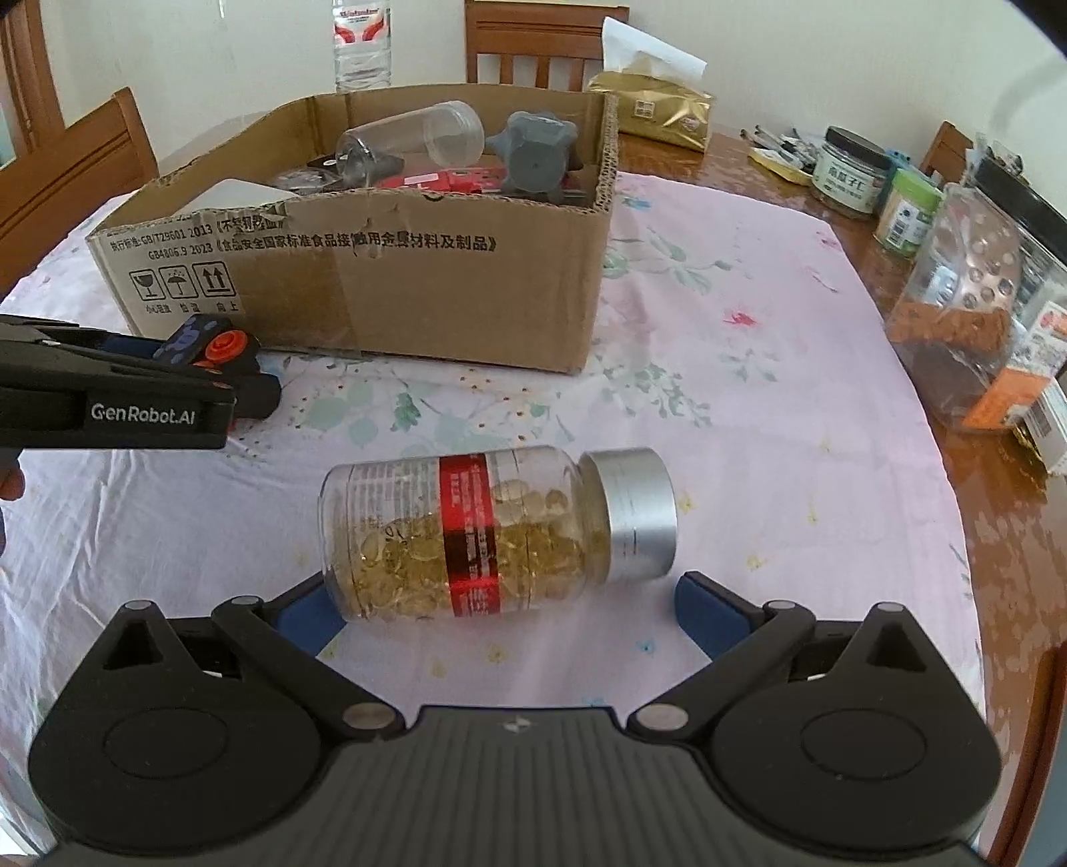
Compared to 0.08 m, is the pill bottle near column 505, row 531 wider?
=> no
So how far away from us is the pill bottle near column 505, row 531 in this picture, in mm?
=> 111 mm, roughly.
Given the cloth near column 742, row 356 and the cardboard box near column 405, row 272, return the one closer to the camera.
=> It looks like the cardboard box is nearer.
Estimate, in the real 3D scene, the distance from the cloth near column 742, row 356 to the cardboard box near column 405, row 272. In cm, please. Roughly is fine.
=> ~16 cm
